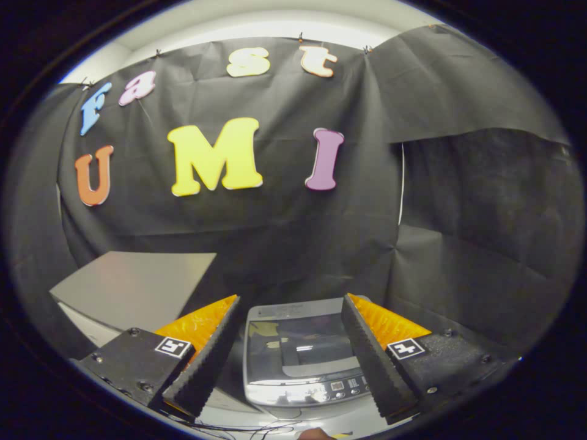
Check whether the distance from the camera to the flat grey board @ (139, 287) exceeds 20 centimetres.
yes

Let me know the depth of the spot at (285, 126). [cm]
The depth is 68.3 centimetres.

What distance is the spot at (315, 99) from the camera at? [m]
Its depth is about 0.672 metres.

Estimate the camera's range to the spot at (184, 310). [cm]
About 22.9 centimetres.

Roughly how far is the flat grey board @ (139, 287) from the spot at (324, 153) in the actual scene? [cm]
Close to 78.5 centimetres.

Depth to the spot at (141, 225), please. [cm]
It's 67.3 centimetres away.

